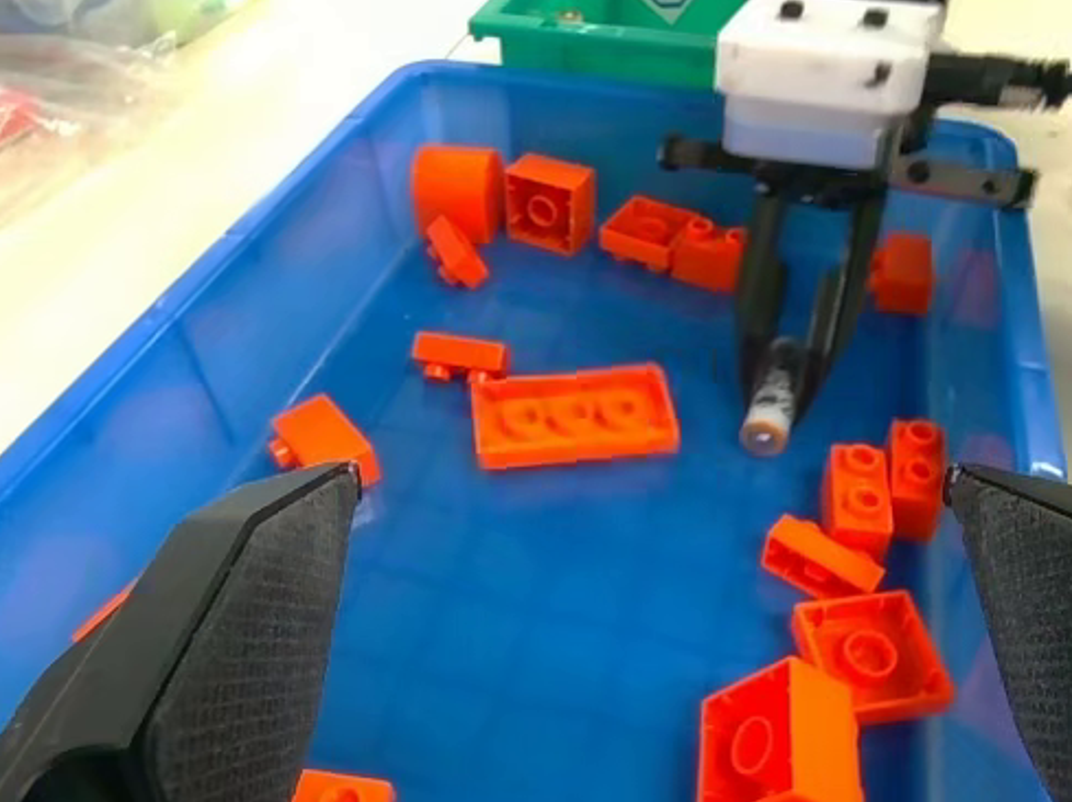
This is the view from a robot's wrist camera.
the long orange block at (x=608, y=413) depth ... 26.9 centimeters
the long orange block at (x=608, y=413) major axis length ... 6.2 centimeters
